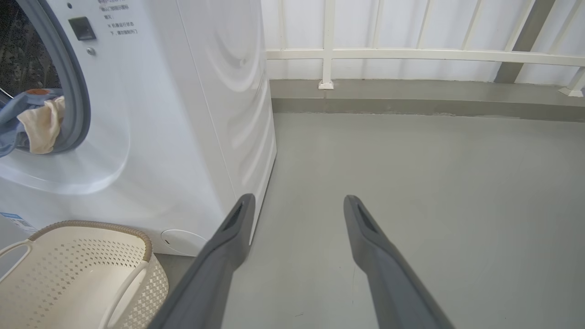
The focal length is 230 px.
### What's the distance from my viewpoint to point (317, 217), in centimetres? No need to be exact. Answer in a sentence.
Point (317, 217) has a depth from the camera of 54 cm.

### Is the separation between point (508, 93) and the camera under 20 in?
No.

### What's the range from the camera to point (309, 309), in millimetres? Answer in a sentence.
Point (309, 309) appears at a camera distance of 392 mm.

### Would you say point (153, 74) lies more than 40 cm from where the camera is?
No.

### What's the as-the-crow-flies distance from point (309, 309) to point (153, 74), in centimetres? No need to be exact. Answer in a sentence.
The real-world distance between point (309, 309) and point (153, 74) is approximately 42 cm.

